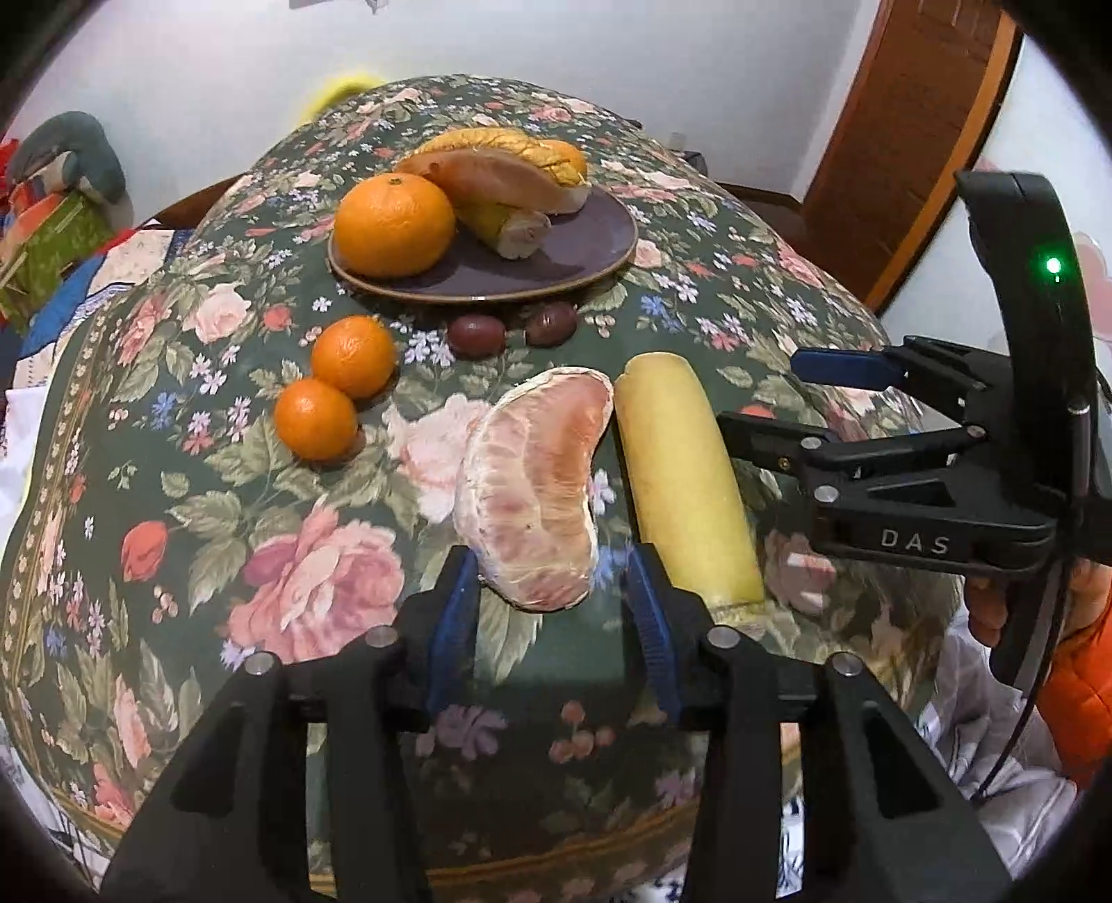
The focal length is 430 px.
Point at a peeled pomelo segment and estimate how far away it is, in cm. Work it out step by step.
Pixel: (522, 499)
Edges: (459, 479), (588, 492)
Span in pixels = √((588 - 459)² + (492 - 479)²) = 130 px
Actual span ≈ 4.1 cm
Depth = focal length · actual span / span in pixels = 430 · 4.1 / 130 = 13.6 cm
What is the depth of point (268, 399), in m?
0.158
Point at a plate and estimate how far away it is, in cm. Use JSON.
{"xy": [589, 242], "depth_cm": 24.5}
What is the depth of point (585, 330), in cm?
20.5
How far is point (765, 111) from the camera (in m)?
1.317
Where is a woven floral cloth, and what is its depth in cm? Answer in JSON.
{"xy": [538, 754], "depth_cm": 9.6}
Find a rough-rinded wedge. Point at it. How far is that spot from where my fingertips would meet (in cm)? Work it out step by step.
Where the fingertips would meet: pixel (556, 559), depth ≈ 13.1 cm
Rough-rinded wedge: pixel (689, 506), depth ≈ 12.2 cm
Ahead = object depth - fingertip depth = 12.2 - 13.1 = -0.9 cm
Right of the fingertips ≈ 3.9 cm
Down from the fingertips ≈ -1.8 cm
Straight-line distance = √(ahead² + right² + down²) = √((-0.9)² + 3.9² + (-1.8)²) = 4.4 cm
